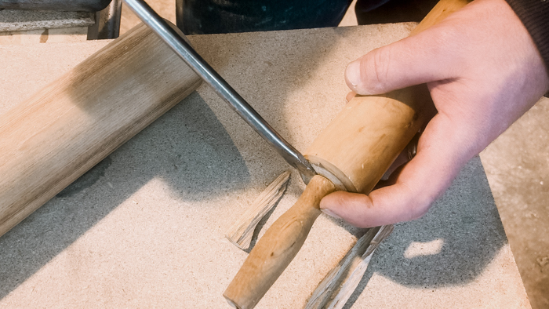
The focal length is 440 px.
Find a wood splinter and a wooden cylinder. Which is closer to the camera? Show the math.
Wood splinter: at (257, 212), depth ≈ 29.9 cm
Wooden cylinder: at (368, 138), depth ≈ 24.7 cm
Comparison: 24.7 < 29.9
Answer: wooden cylinder
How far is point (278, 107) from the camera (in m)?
0.336
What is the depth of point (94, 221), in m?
0.295
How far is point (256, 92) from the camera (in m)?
0.338
